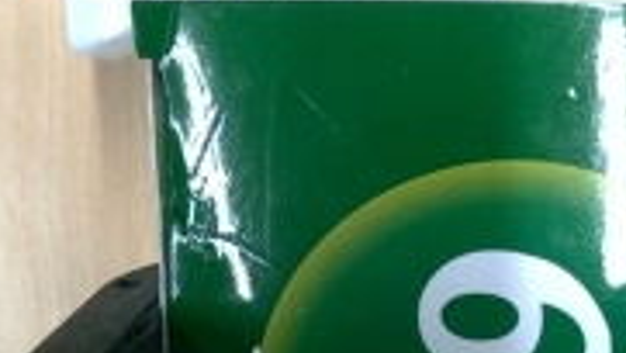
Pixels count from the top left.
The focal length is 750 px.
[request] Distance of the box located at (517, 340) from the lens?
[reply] I'd say 74 mm.
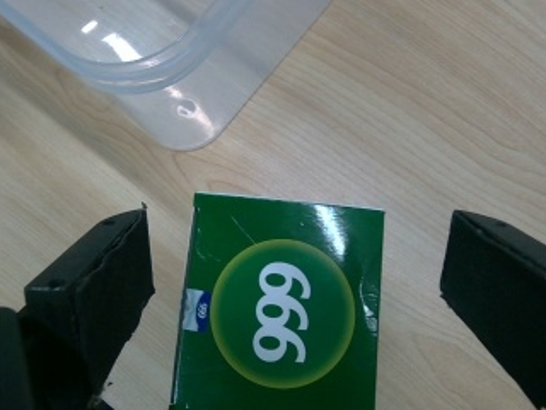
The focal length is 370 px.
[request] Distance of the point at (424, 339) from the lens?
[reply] I'd say 210 mm.
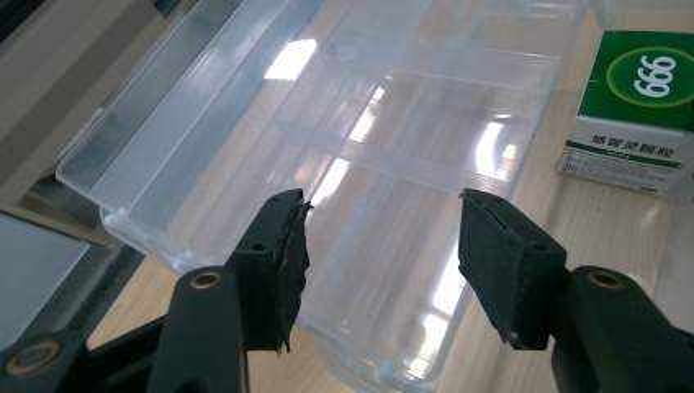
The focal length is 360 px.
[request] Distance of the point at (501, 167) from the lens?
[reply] I'd say 322 mm.
